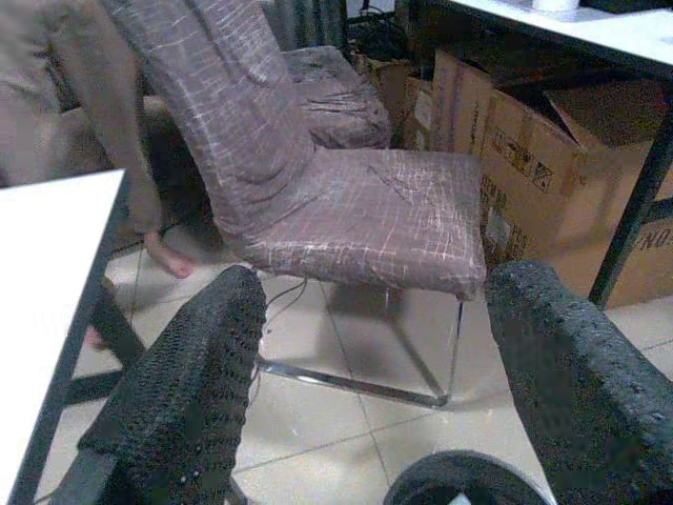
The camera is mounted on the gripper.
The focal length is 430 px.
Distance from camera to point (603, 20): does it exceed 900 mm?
no
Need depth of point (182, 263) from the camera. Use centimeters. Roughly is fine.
Roughly 125 cm.
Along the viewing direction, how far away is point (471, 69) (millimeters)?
1001 mm.
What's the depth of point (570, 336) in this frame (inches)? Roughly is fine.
Its depth is about 3 in.
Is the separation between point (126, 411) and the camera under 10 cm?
yes
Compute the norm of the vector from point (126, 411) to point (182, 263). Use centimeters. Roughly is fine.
~126 cm
